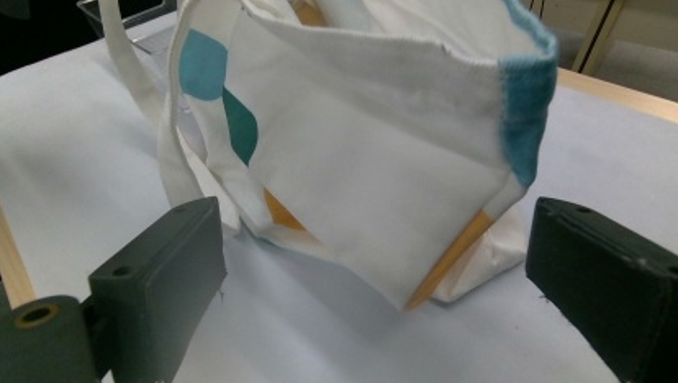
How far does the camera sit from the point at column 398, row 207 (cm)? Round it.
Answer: 17 cm
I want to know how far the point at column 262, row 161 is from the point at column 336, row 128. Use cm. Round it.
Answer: 6 cm
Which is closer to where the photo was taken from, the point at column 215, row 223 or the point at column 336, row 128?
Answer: the point at column 215, row 223
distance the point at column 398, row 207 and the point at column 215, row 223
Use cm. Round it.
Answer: 10 cm
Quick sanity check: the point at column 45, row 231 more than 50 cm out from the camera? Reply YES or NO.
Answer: NO
